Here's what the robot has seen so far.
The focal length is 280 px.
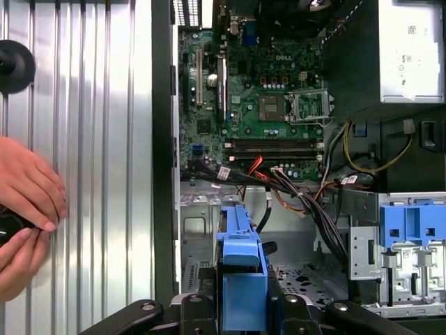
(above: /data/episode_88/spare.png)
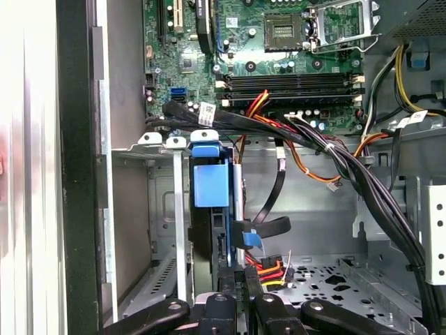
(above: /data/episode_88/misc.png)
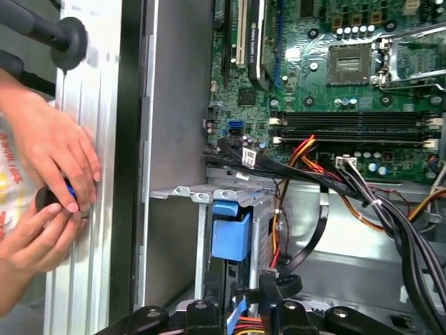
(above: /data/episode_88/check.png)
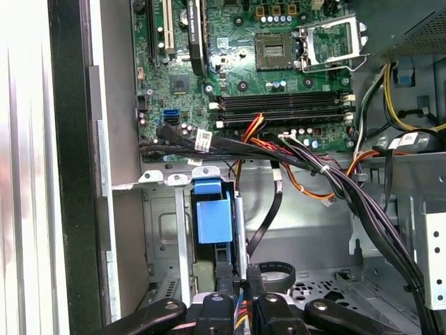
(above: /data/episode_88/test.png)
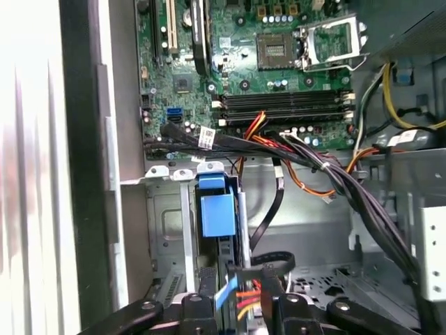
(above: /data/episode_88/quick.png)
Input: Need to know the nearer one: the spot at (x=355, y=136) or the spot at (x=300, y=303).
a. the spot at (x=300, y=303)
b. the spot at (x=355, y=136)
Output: a
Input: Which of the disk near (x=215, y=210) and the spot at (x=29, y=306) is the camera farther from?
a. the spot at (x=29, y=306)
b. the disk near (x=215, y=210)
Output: a
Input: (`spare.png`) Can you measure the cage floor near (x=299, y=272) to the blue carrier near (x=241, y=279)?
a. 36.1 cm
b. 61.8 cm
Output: a
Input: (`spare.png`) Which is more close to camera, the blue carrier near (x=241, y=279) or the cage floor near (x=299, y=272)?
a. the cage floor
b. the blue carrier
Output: b
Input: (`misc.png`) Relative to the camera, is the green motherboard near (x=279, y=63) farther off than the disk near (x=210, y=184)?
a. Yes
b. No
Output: a
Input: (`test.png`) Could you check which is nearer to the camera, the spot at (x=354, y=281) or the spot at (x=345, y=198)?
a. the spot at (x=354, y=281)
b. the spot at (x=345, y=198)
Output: b
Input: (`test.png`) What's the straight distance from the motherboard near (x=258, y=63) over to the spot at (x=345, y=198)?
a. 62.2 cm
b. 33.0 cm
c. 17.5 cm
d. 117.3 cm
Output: c
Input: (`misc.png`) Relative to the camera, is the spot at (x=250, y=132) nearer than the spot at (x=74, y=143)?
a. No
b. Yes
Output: a
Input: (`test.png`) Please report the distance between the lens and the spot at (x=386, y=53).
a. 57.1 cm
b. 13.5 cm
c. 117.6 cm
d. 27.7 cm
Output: d
